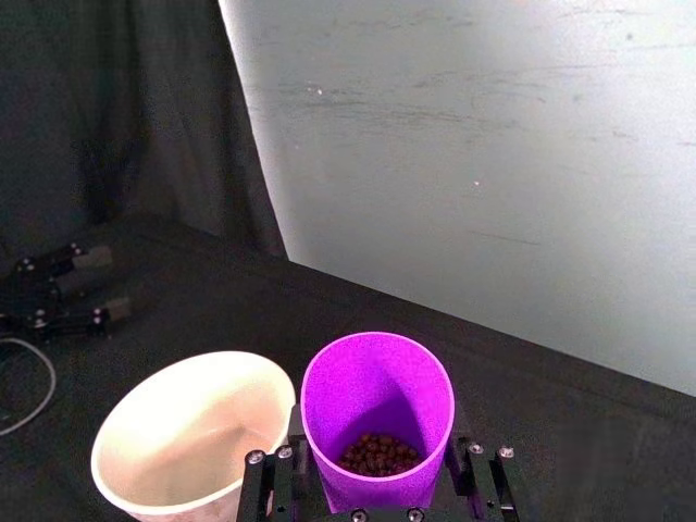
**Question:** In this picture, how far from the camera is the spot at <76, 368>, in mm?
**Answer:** 470 millimeters

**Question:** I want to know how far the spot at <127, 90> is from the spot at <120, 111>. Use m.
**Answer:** 0.042 meters

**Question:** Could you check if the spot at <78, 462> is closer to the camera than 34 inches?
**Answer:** yes

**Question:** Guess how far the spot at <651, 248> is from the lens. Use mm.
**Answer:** 592 millimeters

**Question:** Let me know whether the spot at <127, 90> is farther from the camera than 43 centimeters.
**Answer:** yes

